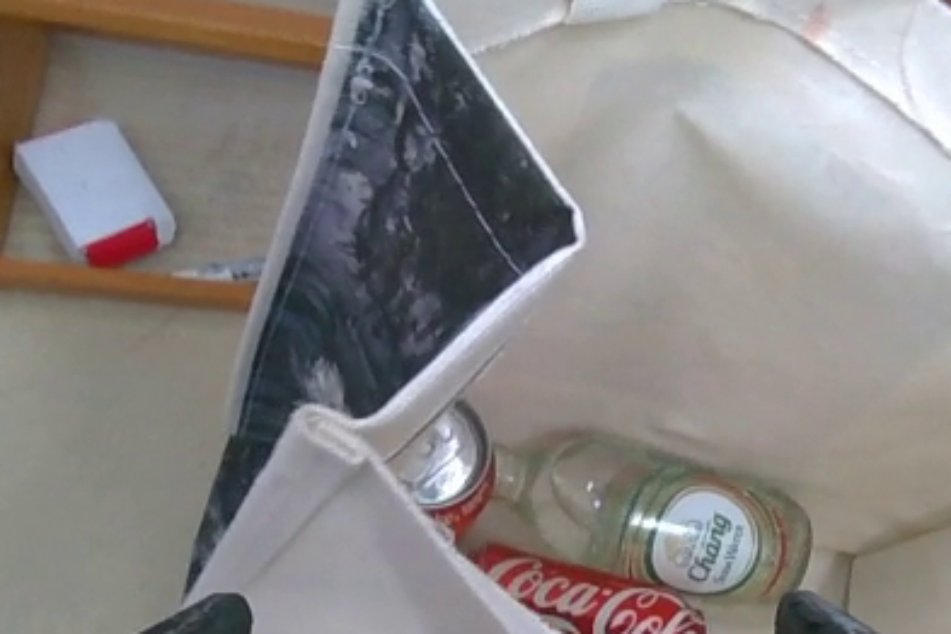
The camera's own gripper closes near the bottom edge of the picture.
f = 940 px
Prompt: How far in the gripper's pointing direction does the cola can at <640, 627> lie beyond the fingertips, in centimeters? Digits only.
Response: 13.7

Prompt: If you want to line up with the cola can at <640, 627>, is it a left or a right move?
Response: right

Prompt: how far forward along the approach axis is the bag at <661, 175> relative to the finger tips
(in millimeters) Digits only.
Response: 186

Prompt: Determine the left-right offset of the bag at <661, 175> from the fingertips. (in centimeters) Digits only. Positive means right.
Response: +4.1

